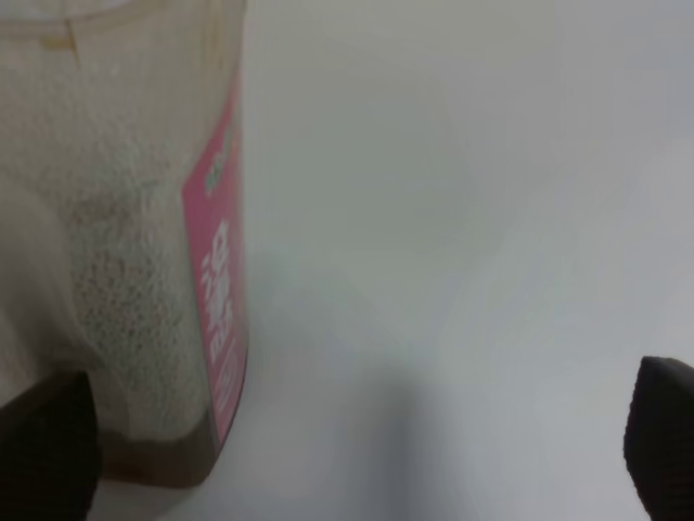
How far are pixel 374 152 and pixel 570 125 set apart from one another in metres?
0.087

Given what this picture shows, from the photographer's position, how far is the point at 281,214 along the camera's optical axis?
0.742 ft

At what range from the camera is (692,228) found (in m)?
0.246

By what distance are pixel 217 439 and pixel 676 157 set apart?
0.705 ft

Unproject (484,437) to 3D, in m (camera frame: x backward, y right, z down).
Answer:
(-0.188, 0.040, 0.049)

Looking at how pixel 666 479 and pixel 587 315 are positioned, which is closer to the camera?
pixel 666 479

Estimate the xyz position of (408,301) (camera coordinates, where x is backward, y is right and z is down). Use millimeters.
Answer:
(-212, 21, 12)

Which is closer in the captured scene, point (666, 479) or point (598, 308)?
point (666, 479)

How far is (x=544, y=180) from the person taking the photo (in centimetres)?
25.2

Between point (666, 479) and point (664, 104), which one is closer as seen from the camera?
point (666, 479)

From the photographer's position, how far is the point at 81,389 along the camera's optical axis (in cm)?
11.3

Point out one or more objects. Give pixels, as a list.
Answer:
- bottle (131, 240)

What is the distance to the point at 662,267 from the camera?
0.765ft

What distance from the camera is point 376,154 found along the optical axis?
0.249 metres

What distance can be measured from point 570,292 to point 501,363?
0.040m

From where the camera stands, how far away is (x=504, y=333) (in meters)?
0.209

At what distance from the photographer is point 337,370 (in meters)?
0.194

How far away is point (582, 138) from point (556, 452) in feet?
0.451
